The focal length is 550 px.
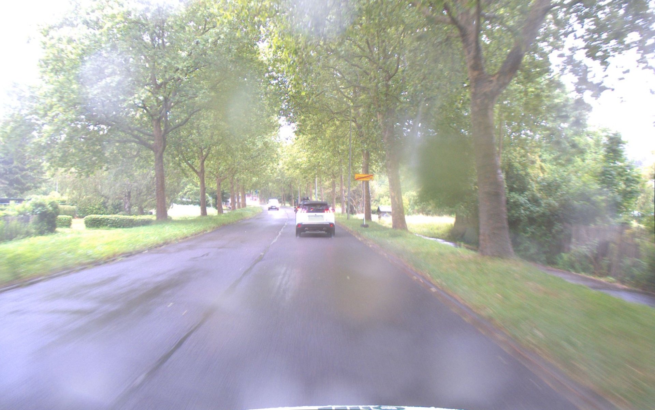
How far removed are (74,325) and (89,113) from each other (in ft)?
83.4

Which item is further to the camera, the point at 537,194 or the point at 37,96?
the point at 37,96

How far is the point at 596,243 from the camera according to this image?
70.2ft

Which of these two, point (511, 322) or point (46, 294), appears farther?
point (46, 294)

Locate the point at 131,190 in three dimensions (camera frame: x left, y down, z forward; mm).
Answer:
(20331, -1027, 55507)

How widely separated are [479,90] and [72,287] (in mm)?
10606

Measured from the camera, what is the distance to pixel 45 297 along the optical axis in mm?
9009

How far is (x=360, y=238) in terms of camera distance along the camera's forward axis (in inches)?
906

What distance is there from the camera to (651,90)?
12.4 m

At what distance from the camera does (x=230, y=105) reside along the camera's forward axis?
3721cm

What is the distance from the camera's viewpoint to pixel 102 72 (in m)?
31.5

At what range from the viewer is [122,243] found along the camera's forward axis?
17.4 meters

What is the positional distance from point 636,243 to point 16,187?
83.1 m

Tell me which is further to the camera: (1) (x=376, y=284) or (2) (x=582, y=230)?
(2) (x=582, y=230)

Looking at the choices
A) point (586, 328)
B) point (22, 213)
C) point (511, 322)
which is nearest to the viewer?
point (586, 328)

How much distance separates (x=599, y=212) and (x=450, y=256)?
11.5m

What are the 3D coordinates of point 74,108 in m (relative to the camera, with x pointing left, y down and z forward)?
(12.18, -4.21, 26.00)

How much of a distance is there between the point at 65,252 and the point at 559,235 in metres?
19.3

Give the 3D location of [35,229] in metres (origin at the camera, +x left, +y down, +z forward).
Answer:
(20.70, 1.86, 38.33)

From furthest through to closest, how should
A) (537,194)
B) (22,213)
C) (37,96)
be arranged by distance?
1. (22,213)
2. (37,96)
3. (537,194)

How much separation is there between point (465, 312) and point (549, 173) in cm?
2253

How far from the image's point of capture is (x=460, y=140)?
25285 mm

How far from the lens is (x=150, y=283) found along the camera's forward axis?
10.4 metres
